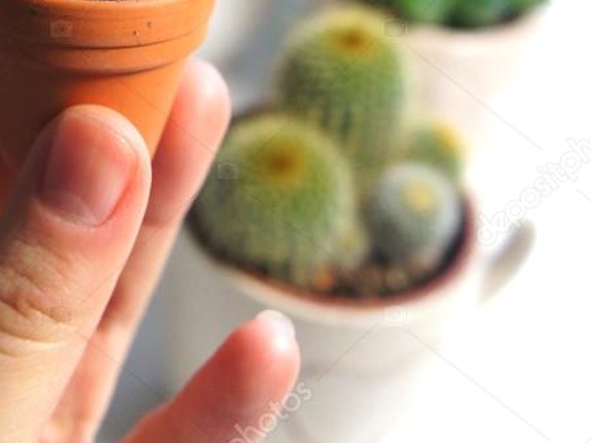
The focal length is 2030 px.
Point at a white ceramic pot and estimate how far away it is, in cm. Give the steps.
Location: (332, 349)
Opposite edges: (169, 382), (524, 258)
Size in pixels = sqrt((524 - 169)**2 + (382 - 258)**2) = 376 px
Actual size ~ 9.8 cm
Depth = focal length * actual size / size in pixels = 2030 * 9.8 / 376 = 52.9 cm
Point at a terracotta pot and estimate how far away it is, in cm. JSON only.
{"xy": [77, 46], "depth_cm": 36.6}
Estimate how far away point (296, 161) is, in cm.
53.2
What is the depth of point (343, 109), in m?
0.558
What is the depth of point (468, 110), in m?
0.683
